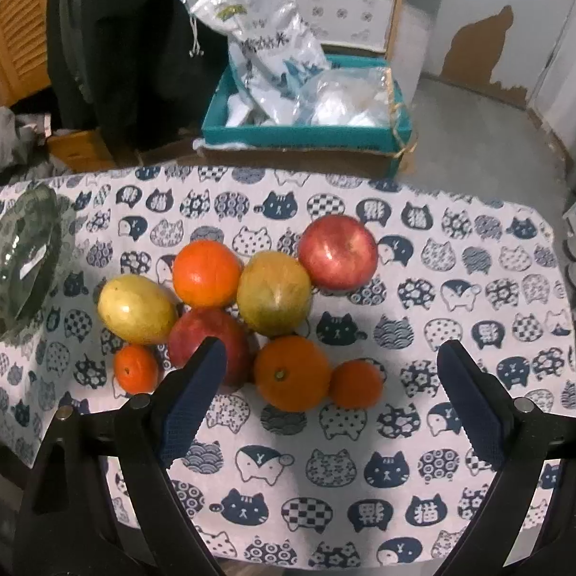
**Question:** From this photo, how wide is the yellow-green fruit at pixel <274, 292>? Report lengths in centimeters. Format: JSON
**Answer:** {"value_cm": 6.2}

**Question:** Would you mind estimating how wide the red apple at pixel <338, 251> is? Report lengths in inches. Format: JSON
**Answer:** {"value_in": 2.8}

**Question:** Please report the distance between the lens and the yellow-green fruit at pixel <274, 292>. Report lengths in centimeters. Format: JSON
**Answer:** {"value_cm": 22.5}

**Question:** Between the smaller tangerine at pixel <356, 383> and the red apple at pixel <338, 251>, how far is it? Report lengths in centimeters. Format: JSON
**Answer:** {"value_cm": 10.9}

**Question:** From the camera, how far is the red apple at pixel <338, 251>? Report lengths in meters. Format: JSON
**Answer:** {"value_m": 0.247}

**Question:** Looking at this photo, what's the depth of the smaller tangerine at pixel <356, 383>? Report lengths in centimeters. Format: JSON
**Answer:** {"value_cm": 22.2}

